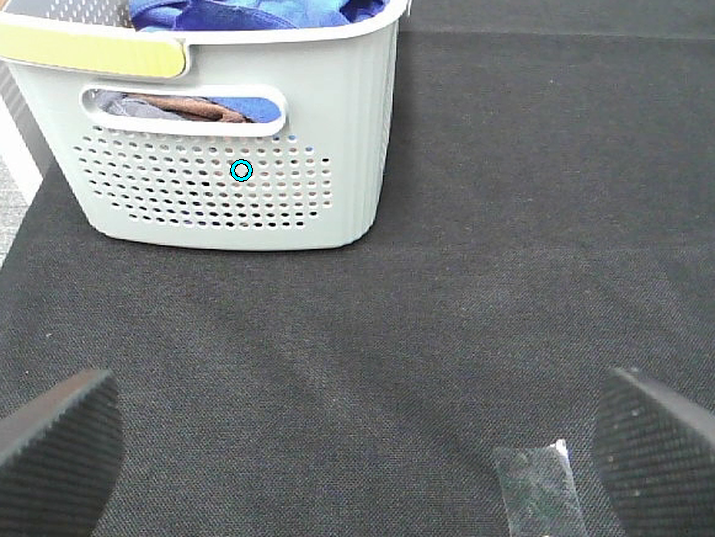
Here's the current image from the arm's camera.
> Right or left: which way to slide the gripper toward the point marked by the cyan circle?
Going by the photo, left.
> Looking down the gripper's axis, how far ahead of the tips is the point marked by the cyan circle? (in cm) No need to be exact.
29 centimeters in the pointing direction.
